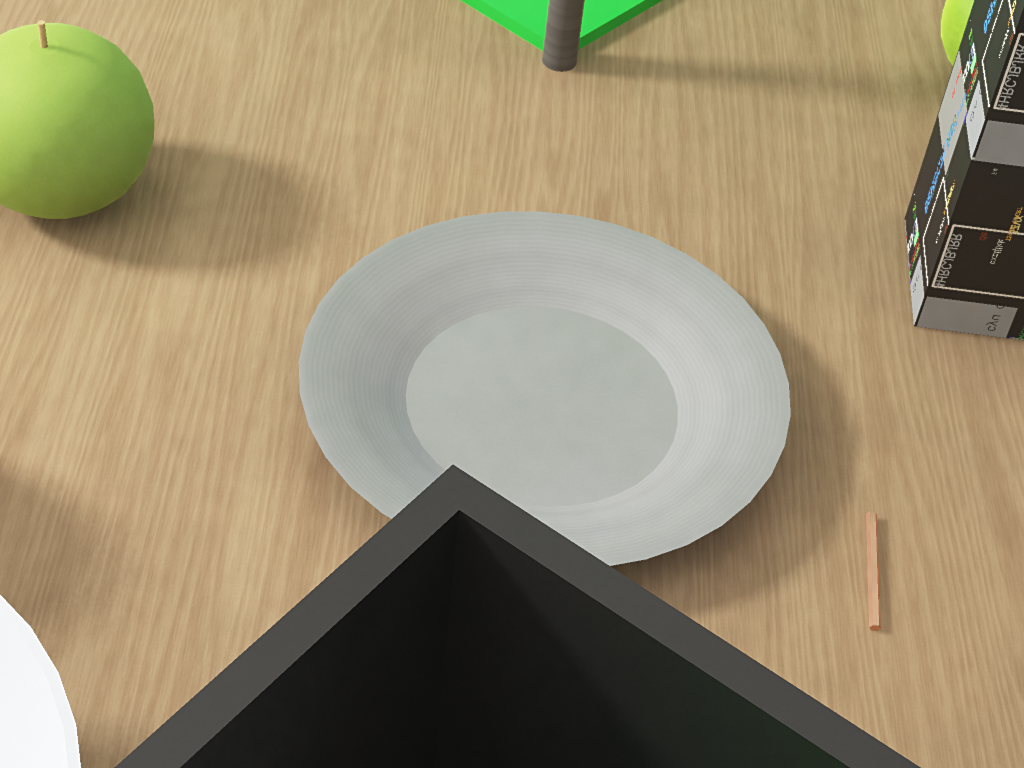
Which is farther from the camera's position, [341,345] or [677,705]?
[341,345]

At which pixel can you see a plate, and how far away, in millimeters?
(549, 379), 623 millimeters

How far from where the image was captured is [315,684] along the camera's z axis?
0.348 m

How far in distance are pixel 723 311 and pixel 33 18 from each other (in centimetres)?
32.6

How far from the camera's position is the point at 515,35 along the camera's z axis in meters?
0.770

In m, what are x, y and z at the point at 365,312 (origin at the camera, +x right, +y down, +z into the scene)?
(-0.051, -0.025, 0.625)

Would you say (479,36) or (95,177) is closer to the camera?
(95,177)

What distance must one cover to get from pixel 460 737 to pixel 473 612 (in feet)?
0.160

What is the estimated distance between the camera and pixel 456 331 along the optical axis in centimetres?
63.6

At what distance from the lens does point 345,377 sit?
60.3 centimetres

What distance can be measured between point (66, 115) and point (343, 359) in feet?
0.426

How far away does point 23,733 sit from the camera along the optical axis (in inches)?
18.17

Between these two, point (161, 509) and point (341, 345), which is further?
point (341, 345)

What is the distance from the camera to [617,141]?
2.380ft

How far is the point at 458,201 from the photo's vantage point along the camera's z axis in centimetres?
69.1

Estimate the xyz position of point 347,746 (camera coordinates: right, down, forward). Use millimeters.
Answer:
(-35, 77, 379)

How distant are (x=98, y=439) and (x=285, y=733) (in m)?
0.266

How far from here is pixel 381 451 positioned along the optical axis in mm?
583
